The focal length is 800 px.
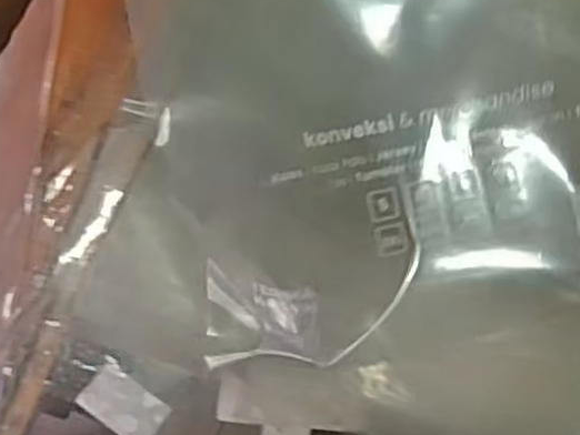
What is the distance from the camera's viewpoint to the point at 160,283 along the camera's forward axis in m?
0.43

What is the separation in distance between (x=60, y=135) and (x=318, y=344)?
0.17 metres

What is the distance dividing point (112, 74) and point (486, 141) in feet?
0.65

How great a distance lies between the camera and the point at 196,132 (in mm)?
427

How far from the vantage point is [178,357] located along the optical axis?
1.401ft

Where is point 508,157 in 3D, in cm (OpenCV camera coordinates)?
(11.1, -3.1, 39.4)

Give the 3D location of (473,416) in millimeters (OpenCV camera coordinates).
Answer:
(97, 105, 420)

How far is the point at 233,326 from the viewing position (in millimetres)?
424

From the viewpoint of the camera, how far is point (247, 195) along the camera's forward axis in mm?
423

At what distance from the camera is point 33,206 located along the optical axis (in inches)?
16.68

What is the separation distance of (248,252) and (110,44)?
131 millimetres

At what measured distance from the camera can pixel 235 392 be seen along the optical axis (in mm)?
428

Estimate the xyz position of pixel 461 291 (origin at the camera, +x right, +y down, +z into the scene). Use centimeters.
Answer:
(8.9, 3.8, 40.9)

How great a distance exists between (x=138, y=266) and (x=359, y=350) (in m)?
0.12

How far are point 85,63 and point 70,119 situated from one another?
0.03 m

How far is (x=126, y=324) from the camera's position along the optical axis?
42.9cm

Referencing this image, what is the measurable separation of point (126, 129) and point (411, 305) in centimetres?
17.6

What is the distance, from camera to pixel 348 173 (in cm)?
40.7
